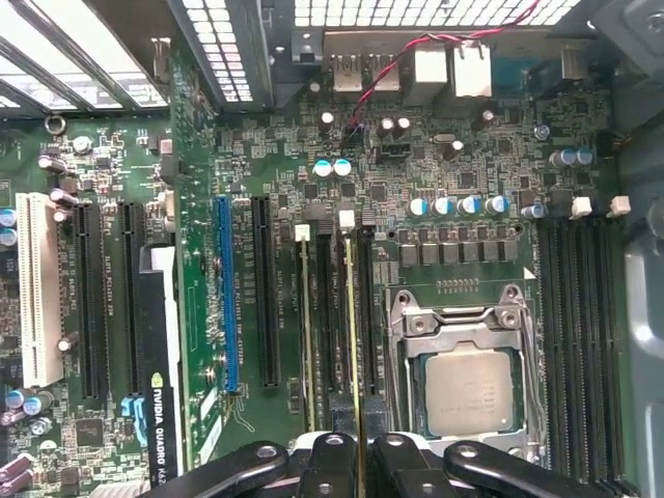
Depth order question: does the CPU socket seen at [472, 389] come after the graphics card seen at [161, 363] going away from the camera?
yes
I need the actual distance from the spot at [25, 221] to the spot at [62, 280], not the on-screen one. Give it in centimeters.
About 3.1 centimeters, straight-line.
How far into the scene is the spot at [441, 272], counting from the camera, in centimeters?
20.6 centimeters from the camera.
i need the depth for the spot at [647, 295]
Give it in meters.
That's 0.206 meters.
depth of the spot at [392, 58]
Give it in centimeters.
Roughly 18.8 centimeters from the viewpoint.
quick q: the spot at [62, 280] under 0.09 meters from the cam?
no
